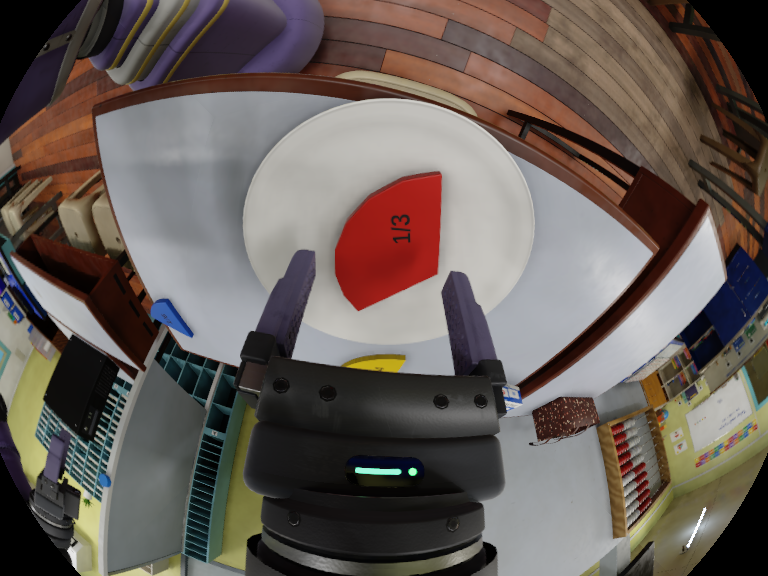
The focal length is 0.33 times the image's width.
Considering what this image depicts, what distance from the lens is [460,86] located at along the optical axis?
0.609 metres

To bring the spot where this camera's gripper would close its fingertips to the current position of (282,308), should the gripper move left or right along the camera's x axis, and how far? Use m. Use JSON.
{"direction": "left", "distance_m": 0.038}

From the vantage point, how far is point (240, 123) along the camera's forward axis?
0.368 ft

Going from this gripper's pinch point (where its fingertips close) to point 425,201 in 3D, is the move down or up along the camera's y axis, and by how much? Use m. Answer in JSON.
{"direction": "up", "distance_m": 0.042}

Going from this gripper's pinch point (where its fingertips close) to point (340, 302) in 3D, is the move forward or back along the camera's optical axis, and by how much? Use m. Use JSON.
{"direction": "forward", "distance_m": 0.080}

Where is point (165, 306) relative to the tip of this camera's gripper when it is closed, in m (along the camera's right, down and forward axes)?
(-0.269, 0.031, 0.098)

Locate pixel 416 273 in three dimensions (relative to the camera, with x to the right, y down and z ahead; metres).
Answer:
(0.023, -0.010, 0.178)

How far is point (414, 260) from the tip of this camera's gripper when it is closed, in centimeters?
4.7

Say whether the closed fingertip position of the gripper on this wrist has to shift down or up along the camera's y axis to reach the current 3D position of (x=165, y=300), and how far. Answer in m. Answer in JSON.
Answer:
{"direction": "down", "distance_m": 0.024}

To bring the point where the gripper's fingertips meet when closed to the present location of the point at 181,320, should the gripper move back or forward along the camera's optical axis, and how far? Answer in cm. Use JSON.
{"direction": "forward", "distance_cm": 12.4}

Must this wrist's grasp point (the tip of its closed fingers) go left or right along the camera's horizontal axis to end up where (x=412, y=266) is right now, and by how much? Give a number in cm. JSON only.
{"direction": "right", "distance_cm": 2.1}

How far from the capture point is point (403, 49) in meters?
0.530

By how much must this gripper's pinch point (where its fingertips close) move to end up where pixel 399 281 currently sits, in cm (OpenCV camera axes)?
(1.2, 0.3, 5.4)

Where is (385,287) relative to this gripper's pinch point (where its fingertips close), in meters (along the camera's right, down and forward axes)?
(0.002, 0.008, 0.059)

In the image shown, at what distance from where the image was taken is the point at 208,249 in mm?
180

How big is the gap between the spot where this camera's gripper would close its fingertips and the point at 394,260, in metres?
0.042

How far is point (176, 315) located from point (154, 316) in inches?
2.17

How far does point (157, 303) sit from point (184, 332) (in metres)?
0.059

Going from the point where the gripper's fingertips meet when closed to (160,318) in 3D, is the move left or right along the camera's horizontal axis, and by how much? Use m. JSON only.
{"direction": "left", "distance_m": 0.306}

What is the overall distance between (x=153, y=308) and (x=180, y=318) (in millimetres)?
45
